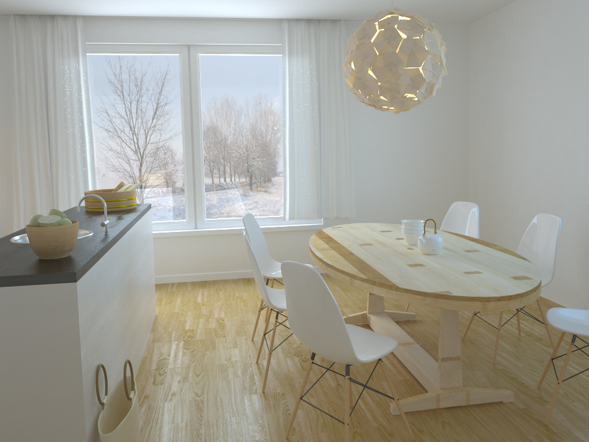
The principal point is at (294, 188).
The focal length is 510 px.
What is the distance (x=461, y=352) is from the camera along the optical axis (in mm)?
3391

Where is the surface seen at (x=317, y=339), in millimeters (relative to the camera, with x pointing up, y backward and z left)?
(-655, -2219, -99)

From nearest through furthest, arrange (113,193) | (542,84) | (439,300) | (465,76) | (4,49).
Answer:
1. (439,300)
2. (113,193)
3. (542,84)
4. (4,49)
5. (465,76)

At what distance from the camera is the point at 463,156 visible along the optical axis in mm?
5763

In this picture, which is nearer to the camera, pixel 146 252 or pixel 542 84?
pixel 146 252

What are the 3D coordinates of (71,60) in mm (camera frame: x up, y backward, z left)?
(1244, -4946, 2171)

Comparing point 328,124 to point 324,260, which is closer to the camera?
point 324,260

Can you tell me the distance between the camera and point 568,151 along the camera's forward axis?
415cm

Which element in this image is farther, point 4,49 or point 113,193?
point 4,49

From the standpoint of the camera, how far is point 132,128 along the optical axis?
5251 mm

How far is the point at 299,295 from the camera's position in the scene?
2208 millimetres

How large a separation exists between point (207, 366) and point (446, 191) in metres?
3.55

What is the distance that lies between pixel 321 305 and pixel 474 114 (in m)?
4.16

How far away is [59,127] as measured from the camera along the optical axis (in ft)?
16.3

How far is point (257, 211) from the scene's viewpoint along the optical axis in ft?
18.1

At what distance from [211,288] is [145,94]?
82.5 inches

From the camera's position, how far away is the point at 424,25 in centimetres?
296

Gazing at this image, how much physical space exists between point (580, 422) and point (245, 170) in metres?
3.78

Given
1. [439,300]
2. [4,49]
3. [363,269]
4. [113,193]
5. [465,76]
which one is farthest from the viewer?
[465,76]

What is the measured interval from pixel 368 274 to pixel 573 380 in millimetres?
1449

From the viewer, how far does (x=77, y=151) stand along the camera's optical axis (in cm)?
501

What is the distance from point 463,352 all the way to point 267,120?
3106 millimetres

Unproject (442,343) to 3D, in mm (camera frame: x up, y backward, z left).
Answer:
(-815, -2679, -776)
